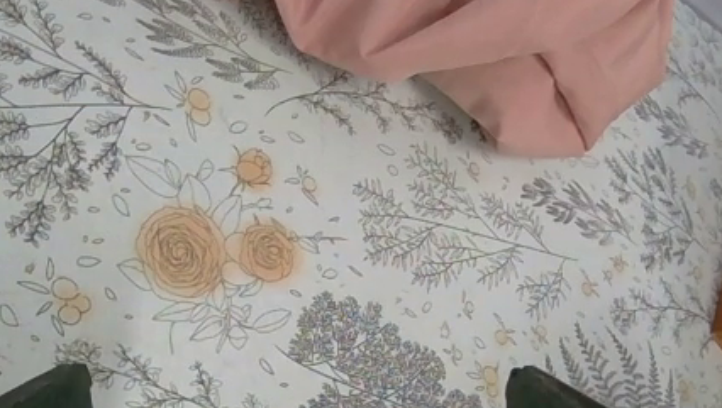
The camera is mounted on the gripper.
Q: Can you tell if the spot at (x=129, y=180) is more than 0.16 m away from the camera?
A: Yes
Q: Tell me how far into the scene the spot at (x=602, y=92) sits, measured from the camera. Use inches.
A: Estimated at 16.2 in.
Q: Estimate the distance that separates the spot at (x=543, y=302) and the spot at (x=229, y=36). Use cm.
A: 22.6 cm or so.
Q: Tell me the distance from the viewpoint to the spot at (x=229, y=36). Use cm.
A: About 34.4 cm.
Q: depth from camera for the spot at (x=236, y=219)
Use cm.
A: Around 31.5 cm.
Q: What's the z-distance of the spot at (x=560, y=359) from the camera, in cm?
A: Roughly 41.5 cm.
